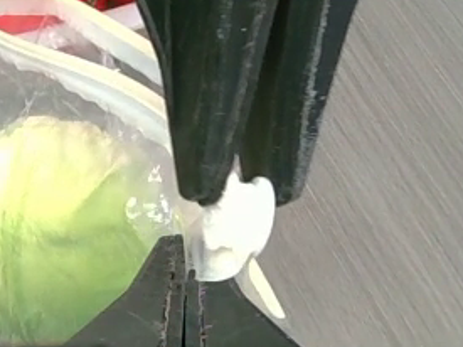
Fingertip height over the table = 252 mm
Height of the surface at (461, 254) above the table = 0 mm
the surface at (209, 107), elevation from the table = 298 mm
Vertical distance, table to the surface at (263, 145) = 292 mm
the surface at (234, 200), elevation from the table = 283 mm
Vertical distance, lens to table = 383 mm
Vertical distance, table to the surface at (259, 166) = 288 mm
